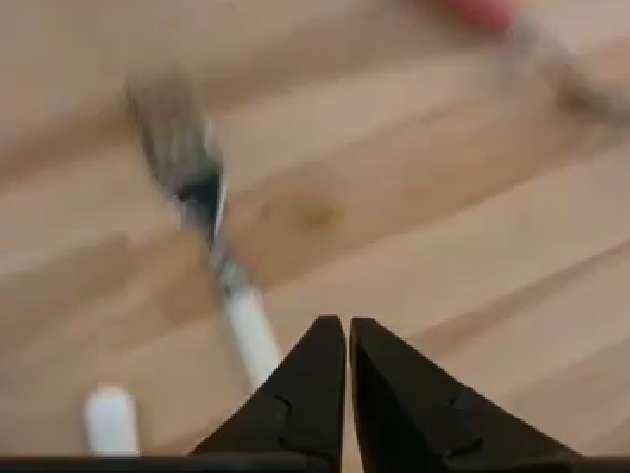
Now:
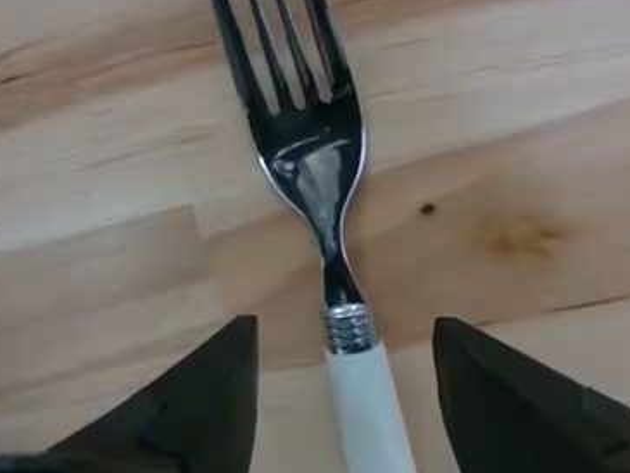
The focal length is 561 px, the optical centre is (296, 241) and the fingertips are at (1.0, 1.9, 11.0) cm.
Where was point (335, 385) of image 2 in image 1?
[232, 322]
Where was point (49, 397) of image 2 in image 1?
[34, 380]
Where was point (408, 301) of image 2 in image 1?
[262, 265]
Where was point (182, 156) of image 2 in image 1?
[111, 202]
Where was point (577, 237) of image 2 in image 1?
[344, 213]
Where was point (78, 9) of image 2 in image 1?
[29, 114]
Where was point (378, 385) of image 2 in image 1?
[256, 316]
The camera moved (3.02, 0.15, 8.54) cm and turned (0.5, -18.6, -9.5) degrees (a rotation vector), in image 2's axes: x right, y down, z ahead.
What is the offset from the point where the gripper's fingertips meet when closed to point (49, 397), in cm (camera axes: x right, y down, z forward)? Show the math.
Match in image 1: (34, 380)
Lens distortion: small
Without the rotation = (34, 380) rotated by (-0.5, 18.6, 9.5) degrees = (214, 345)
Shift in x = 214 - 49 = 165 px
Pixels from centre = 214 - 296 = -82 px
Depth = (focal length · move right - pixels from centre · move ahead) / shift = (561 · 3.02 - (-82) · 8.54) / 165 = (1694.22 - (-700.28)) / 165 = 2394.5 / 165 = 14.5 cm
Right of the camera = (x - centre x) · depth / focal length = (49 - 296) · 14.5 / 561 = -6.4 cm
Down from the camera = (y - centre y) · depth / focal length = (397 - 241) · 14.5 / 561 = 4.0 cm
From the fingertips = (right, down, depth) - fingertips = (-6.4, 4.0, 14.5) - (1.0, 1.9, 11.0) = (-7.4, 2.1, 3.5) cm
Between the fingers? no
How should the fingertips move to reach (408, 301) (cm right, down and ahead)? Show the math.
Match in image 1: (262, 265)
Lens distortion: small
Without the rotation = (262, 265) rotated by (-0.5, 18.6, 9.5) degrees = (443, 280)
Shift in x = 443 - 408 = 35 px
Pixels from centre = 443 - 296 = 147 px
Depth = (focal length · move right - pixels from centre · move ahead) / shift = (561 · 3.02 - 147 · 8.54) / 35 = (1694.22 - 1255.38) / 35 = 438.84 / 35 = 12.5 cm
Right of the camera = (x - centre x) · depth / focal length = (408 - 296) · 12.5 / 561 = 2.5 cm
Down from the camera = (y - centre y) · depth / focal length = (301 - 241) · 12.5 / 561 = 1.3 cm
From the fingertips = (right, down, depth) - fingertips = (2.5, 1.3, 12.5) - (1.0, 1.9, 11.0) = (1.5, -0.6, 1.5) cm
Between the fingers? maybe
